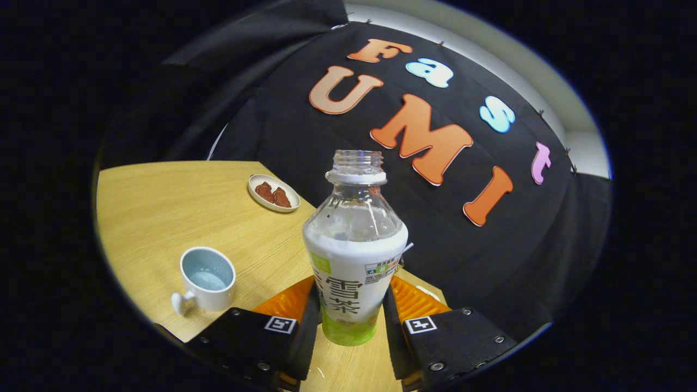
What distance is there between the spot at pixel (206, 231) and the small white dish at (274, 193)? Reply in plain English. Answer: approx 342 mm
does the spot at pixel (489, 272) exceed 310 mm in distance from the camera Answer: yep
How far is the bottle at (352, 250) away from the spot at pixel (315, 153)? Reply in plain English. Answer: roughly 747 mm
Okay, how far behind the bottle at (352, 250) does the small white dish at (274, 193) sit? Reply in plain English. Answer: Roughly 544 mm farther from the camera.
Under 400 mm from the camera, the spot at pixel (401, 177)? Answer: nope
